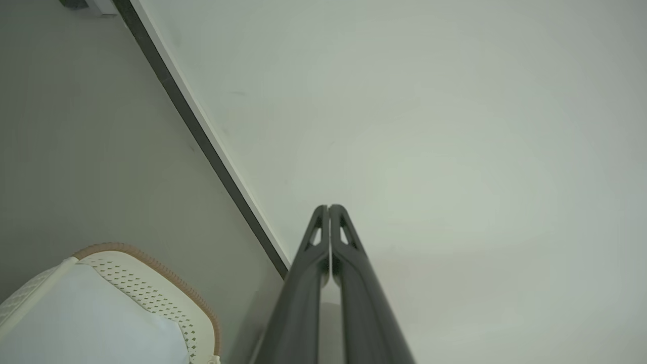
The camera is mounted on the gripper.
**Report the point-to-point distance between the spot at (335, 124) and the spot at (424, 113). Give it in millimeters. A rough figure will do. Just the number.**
223

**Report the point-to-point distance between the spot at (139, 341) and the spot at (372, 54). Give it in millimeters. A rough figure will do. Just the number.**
722

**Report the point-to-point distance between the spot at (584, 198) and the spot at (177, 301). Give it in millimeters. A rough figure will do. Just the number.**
1019

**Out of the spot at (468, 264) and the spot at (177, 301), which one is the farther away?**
spot at (468, 264)

